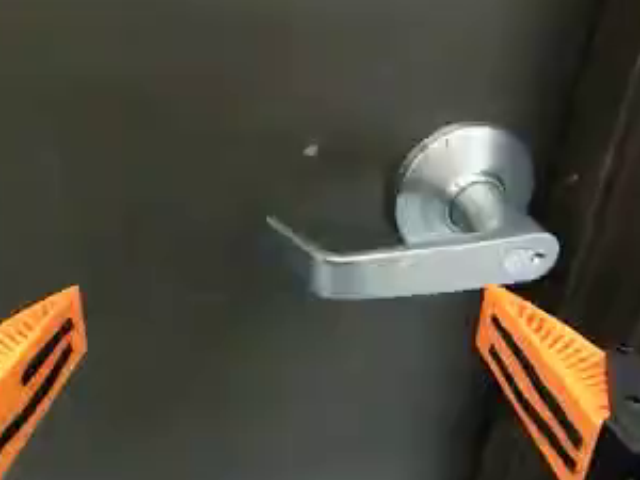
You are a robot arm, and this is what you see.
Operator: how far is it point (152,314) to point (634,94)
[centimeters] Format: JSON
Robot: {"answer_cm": 28.2}
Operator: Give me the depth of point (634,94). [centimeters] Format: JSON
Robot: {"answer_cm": 26.2}
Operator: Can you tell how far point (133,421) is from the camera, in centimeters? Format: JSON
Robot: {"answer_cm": 33.2}
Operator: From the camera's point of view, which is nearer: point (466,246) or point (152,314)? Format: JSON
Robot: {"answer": "point (466,246)"}
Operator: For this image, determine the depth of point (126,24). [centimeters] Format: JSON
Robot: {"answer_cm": 21.4}
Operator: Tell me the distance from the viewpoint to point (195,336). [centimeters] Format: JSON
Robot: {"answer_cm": 31.1}
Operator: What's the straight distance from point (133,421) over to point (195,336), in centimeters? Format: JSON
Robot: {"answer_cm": 7.6}
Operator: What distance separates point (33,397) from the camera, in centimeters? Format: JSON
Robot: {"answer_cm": 14.7}
